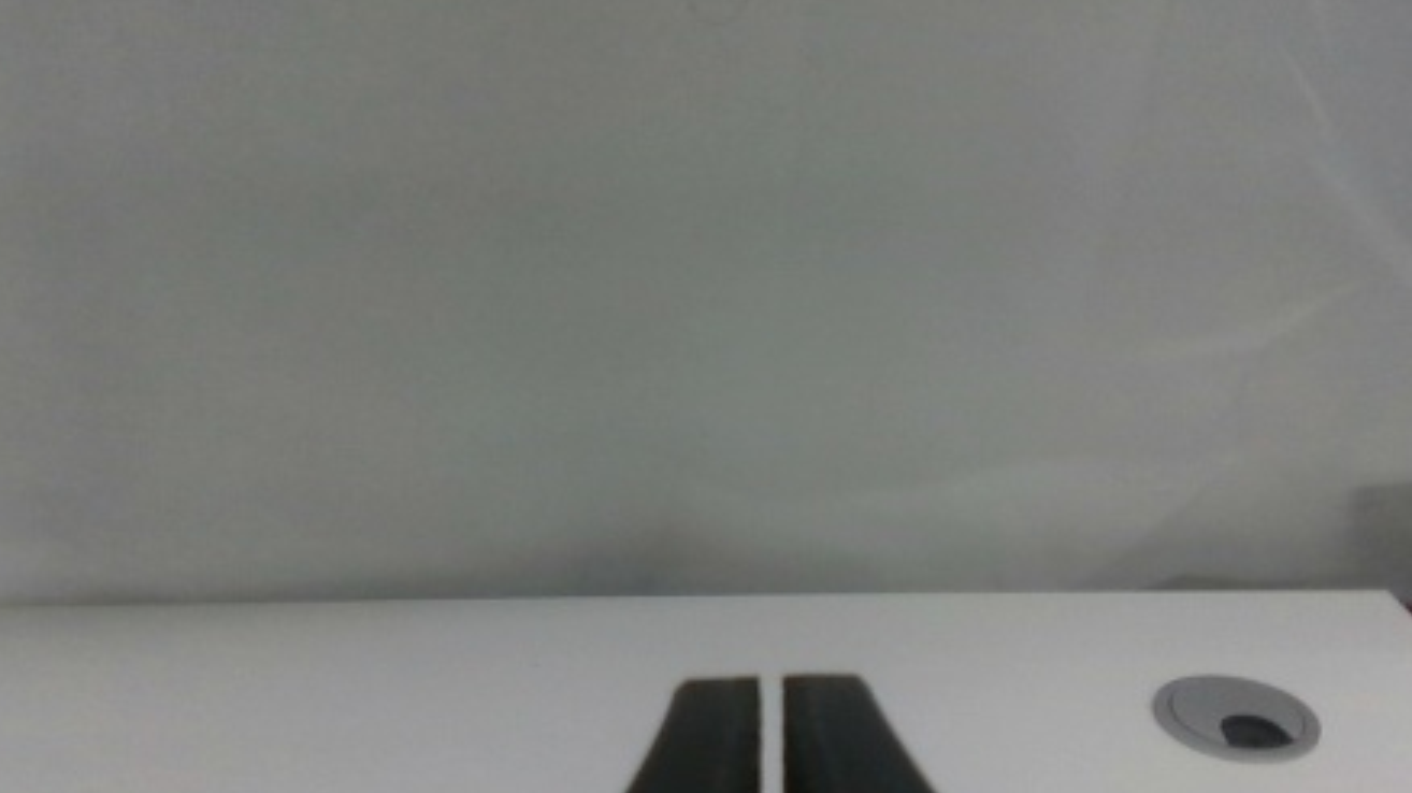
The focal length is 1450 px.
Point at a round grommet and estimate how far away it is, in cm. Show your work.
Location: (1242, 720)
Endpoints: (1158, 718), (1316, 718)
Apparent size = 1316 - 1158 = 158 px
Physical size ~ 5.7 cm
Distance = focal length * physical size / apparent size = 1450 * 5.7 / 158 = 52.3 cm
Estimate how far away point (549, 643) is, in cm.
56.6
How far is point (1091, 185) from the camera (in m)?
0.59
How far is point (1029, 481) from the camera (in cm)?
63.2
